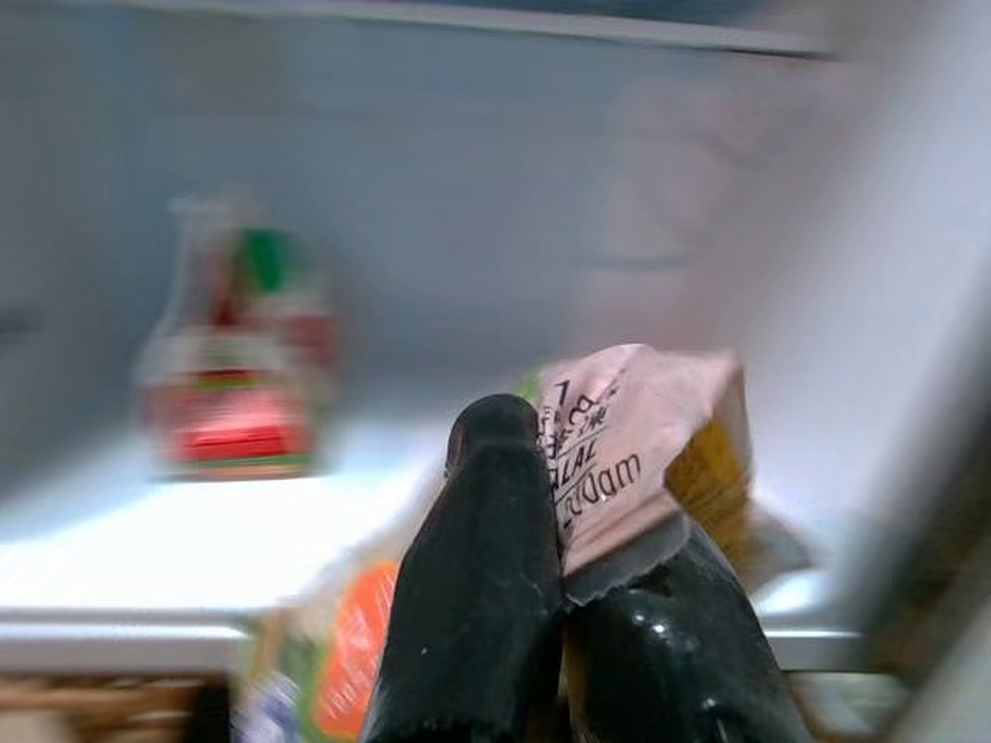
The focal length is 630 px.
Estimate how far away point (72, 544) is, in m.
0.247
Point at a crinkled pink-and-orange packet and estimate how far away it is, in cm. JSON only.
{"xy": [638, 446], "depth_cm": 6.8}
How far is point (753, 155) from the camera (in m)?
0.304
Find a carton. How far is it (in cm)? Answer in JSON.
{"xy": [233, 364], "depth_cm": 26.5}
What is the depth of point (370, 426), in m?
0.318
